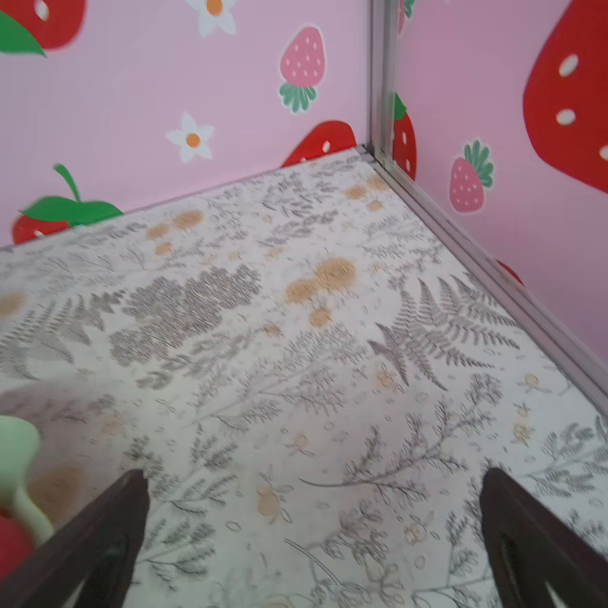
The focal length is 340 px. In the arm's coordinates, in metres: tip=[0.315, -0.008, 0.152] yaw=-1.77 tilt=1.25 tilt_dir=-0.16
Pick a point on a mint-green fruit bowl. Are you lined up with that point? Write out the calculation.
Mint-green fruit bowl: pixel (0, 442)
Going straight down, the gripper lands at: (340, 576)
Error right in the picture ≈ -0.205 m
Error up in the picture ≈ 0.060 m
Picture right, in the arm's axes = (cos(yaw), sin(yaw)) = (cos(-1.77), sin(-1.77)) = (-0.198, -0.980)
Picture up, in the arm's axes = (-sin(yaw), cos(yaw)) = (0.980, -0.198)
Move = error right × picture right + error up × picture up = -0.205 × (-0.198, -0.980) + 0.060 × (0.980, -0.198) = (0.099, 0.189) m
New position = tip + move = (0.315, -0.008) + (0.099, 0.189) = (0.414, 0.181) m
Distance to move = √(0.099² + 0.189²) = 0.213 m
Lined up (within 0.02 m)? 0.213 ≥ 0.02, so no
